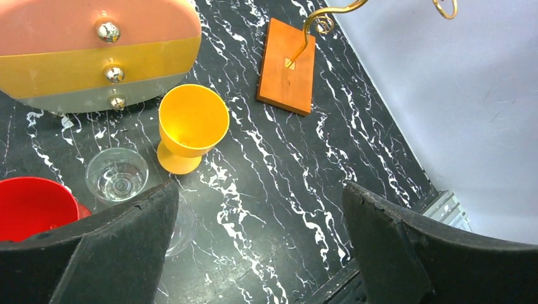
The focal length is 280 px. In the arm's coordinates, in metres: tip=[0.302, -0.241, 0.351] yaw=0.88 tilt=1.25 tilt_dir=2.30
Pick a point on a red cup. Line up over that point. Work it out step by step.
Red cup: pixel (40, 207)
Where the gripper would land: (174, 229)
Offset right in the image ≈ -0.155 m
Offset up in the image ≈ 0.010 m
Image right, in the arm's axes = (cos(yaw), sin(yaw)) = (cos(0.88), sin(0.88)) = (0.637, 0.771)
Image up, in the arm's axes = (-sin(yaw), cos(yaw)) = (-0.771, 0.637)
Move = offset right × image right + offset up × image up = -0.155 × (0.637, 0.771) + 0.010 × (-0.771, 0.637) = (-0.106, -0.113) m
New position = tip + move = (0.302, -0.241) + (-0.106, -0.113) = (0.196, -0.354) m
Distance to move = √((-0.106)² + (-0.113)²) = 0.155 m
Already lined up (within 0.02 m)? 0.155 ≥ 0.02, so no
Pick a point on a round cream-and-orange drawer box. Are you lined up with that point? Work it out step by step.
Round cream-and-orange drawer box: pixel (98, 54)
Where the gripper would land: (174, 229)
Offset right in the image ≈ -0.123 m
Offset up in the image ≈ 0.171 m
Image right, in the arm's axes = (cos(yaw), sin(yaw)) = (cos(0.88), sin(0.88)) = (0.637, 0.771)
Image up, in the arm's axes = (-sin(yaw), cos(yaw)) = (-0.771, 0.637)
Move = offset right × image right + offset up × image up = -0.123 × (0.637, 0.771) + 0.171 × (-0.771, 0.637) = (-0.210, 0.014) m
New position = tip + move = (0.302, -0.241) + (-0.210, 0.014) = (0.092, -0.227) m
Distance to move = √((-0.210)² + 0.014²) = 0.210 m
Lined up (within 0.02 m)? 0.210 ≥ 0.02, so no
